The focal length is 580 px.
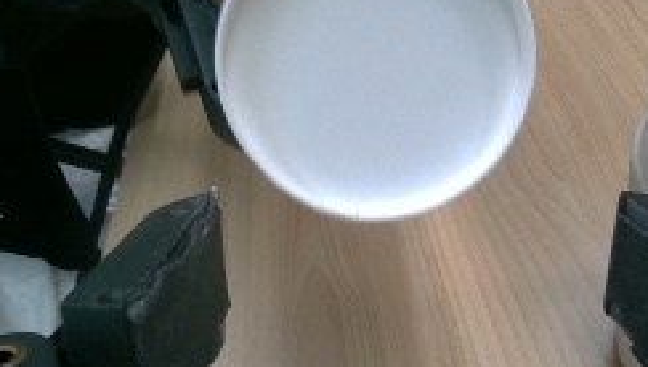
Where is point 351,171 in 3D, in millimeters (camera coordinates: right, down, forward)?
(5, -2, 100)

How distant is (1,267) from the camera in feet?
1.254

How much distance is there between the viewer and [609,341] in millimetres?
213

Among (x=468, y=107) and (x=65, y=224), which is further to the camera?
(x=65, y=224)

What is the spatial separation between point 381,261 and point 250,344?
7.2 cm

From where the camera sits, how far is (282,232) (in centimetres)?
31.1

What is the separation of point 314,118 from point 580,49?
28.9cm

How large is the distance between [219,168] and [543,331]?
219 mm

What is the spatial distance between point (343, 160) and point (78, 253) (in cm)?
39.7

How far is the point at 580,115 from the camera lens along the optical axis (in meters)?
0.298

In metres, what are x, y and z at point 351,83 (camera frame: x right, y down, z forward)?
(0.005, -0.017, 0.098)

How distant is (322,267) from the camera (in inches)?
11.26

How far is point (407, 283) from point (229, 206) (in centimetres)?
12.5

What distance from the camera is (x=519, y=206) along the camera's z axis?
0.889 ft

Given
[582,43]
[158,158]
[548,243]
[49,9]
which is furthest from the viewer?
[158,158]

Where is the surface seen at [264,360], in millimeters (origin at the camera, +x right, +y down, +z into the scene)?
(-26, 80, 261)

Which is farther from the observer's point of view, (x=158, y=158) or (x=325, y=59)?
(x=158, y=158)

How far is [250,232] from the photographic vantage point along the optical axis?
1.046 feet

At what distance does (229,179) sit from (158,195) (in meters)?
0.049

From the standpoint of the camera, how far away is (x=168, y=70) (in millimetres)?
473

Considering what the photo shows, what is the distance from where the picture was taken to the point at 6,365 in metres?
0.066

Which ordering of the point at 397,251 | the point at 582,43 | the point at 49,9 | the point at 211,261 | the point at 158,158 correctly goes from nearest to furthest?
1. the point at 211,261
2. the point at 397,251
3. the point at 49,9
4. the point at 582,43
5. the point at 158,158
